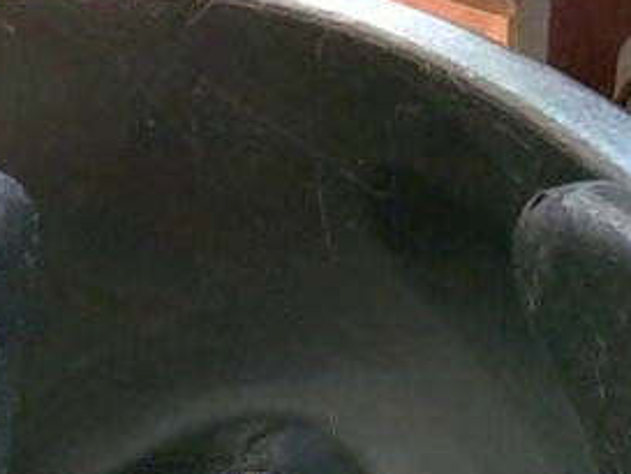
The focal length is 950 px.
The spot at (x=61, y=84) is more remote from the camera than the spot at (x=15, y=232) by one hundred three millimetres.
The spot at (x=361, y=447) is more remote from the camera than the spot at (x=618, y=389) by one hundred fifty-five millimetres.
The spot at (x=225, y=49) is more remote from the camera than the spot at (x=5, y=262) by eighty-eight millimetres.
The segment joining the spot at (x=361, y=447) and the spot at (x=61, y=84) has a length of one hundred eighteen millimetres.
